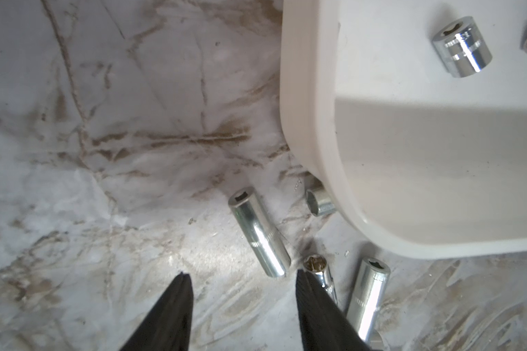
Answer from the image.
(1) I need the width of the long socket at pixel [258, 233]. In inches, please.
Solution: 0.7 inches
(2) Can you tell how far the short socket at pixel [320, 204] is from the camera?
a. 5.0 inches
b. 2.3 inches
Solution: a
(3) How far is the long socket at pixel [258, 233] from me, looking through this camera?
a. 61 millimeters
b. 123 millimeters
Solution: b
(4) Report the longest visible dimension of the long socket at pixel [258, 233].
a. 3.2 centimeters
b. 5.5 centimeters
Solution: b
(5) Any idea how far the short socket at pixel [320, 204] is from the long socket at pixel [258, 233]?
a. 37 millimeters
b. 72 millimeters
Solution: a
